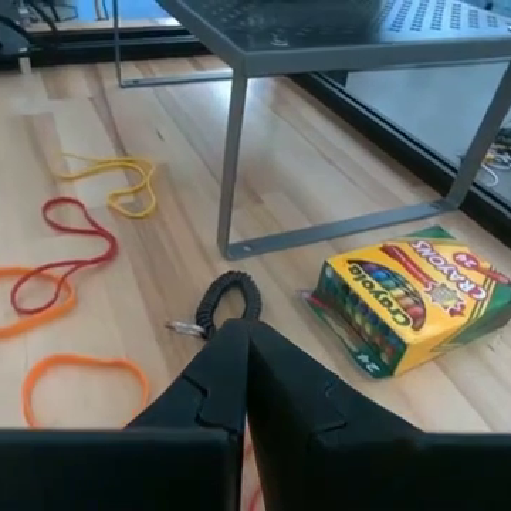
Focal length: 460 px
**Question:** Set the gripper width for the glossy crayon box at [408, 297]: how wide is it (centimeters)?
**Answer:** 7.5 cm

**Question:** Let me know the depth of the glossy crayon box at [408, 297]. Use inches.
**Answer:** 10.2 in

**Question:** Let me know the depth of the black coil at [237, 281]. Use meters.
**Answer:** 0.289 m

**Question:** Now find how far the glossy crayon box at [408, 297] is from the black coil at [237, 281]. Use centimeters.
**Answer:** 9.9 cm

